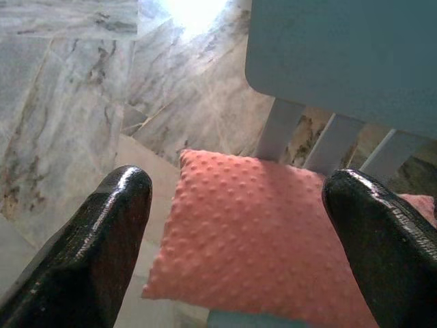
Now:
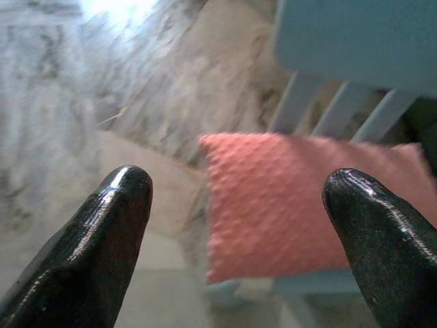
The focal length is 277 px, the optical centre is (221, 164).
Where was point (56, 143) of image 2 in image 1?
[84, 140]
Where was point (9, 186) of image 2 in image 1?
[37, 171]
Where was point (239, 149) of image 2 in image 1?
[209, 167]
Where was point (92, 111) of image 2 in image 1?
[122, 116]
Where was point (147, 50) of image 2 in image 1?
[185, 67]
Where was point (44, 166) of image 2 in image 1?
[69, 159]
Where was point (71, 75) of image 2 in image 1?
[113, 83]
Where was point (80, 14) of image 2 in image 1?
[135, 32]
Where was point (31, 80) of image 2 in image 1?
[79, 84]
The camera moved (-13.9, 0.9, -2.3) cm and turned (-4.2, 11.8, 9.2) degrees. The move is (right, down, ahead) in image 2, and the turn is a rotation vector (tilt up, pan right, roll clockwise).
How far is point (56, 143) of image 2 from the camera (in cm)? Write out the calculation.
In image 1: (84, 140)
Lens distortion: small
With the camera's turn undone = (84, 140) rotated by (4.2, -11.8, -9.2) degrees = (-2, 145)
Shift in x = -2 - 56 = -58 px
Pixels from centre = -2 - 221 = -223 px
Depth = (focal length * move right - pixels from centre * move ahead) / shift = (277 * (-13.9) - (-223) * (-2.3)) / (-58) = (-3850.3 - 512.9) / (-58) = -4363.2 / (-58) = 75.2 cm
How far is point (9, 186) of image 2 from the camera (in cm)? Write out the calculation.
In image 1: (37, 171)
Lens distortion: small
With the camera's turn undone = (37, 171) rotated by (4.2, -11.8, -9.2) degrees = (-56, 190)
Shift in x = -56 - 9 = -65 px
Pixels from centre = -56 - 221 = -277 px
Depth = (focal length * move right - pixels from centre * move ahead) / shift = (277 * (-13.9) - (-277) * (-2.3)) / (-65) = (-3850.3 - 637.1) / (-65) = -4487.4 / (-65) = 69.0 cm
